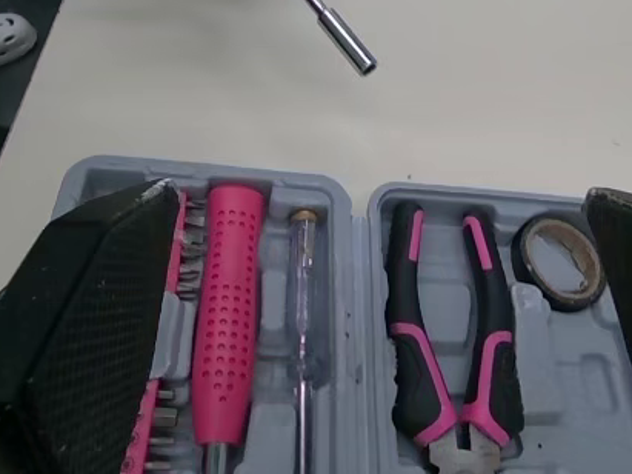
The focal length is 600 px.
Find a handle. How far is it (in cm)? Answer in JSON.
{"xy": [491, 408], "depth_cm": 22.1}
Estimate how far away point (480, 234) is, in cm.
26.5
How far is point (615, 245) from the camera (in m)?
0.09
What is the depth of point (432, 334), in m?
0.25
